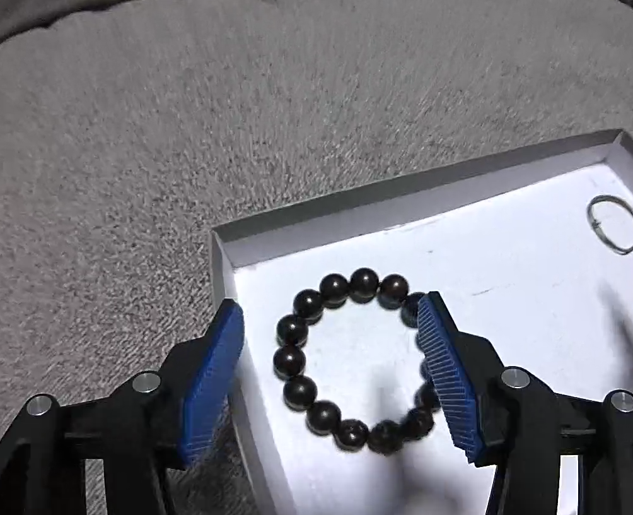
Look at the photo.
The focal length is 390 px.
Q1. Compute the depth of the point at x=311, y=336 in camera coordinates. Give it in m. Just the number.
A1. 0.182

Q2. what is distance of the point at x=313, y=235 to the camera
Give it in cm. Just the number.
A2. 19.8

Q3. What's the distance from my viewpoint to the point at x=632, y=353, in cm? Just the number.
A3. 16.1

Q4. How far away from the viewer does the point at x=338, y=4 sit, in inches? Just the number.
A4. 14.8

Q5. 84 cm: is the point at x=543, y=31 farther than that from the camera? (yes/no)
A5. no

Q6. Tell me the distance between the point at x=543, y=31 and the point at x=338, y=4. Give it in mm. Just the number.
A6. 263

